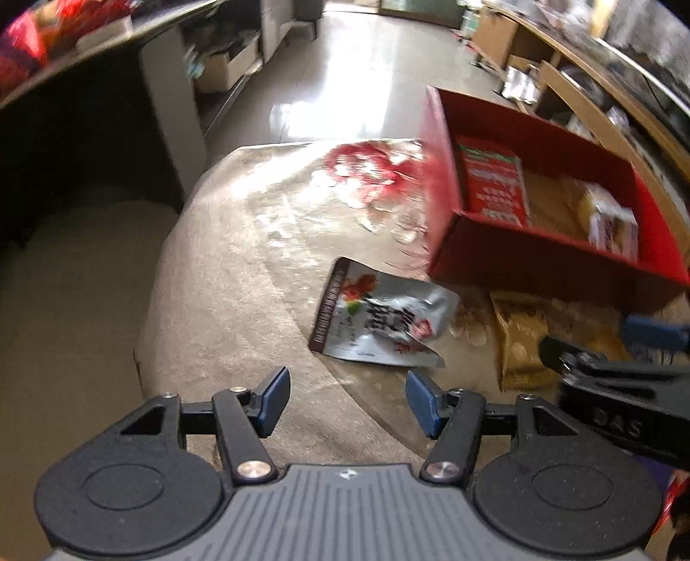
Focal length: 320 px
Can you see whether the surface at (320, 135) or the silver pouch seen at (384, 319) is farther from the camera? the surface at (320, 135)
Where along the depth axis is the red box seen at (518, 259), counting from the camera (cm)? 18.9 cm
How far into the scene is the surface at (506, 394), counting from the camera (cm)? 19.0 cm
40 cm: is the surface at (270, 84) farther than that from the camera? yes
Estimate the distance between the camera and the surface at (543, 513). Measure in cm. 4.0 cm
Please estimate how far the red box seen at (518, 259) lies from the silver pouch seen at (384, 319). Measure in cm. 9.8 cm
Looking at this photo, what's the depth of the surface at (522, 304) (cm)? 21.4 cm
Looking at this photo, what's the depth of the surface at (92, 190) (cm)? 40.9 cm
